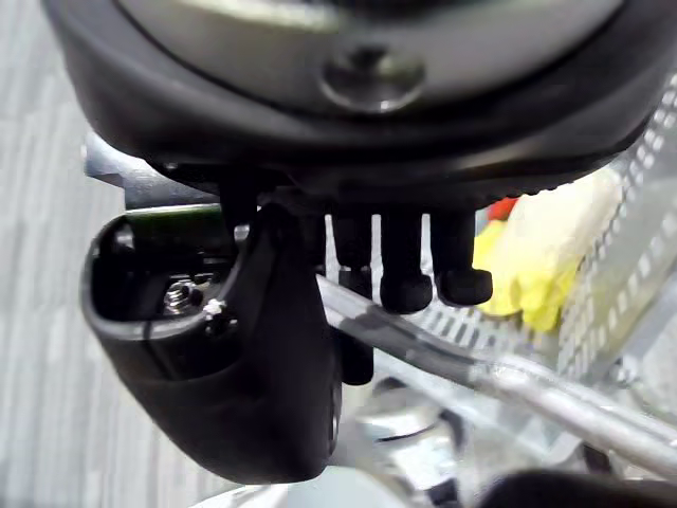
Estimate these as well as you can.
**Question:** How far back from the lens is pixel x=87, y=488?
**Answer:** ~28.4 inches

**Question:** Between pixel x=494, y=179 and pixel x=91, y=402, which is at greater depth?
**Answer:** Pixel x=91, y=402

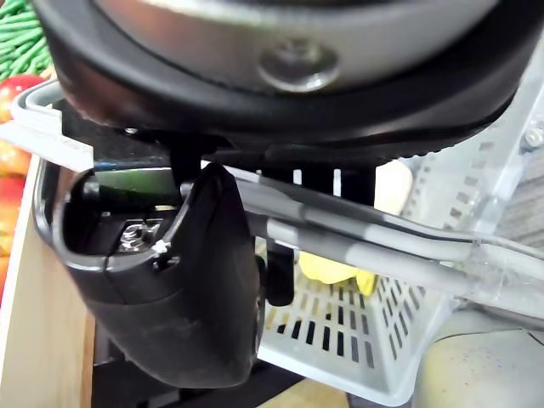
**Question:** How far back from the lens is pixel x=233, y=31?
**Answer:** ~1.6 inches

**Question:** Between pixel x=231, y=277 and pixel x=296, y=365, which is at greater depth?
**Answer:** Pixel x=296, y=365

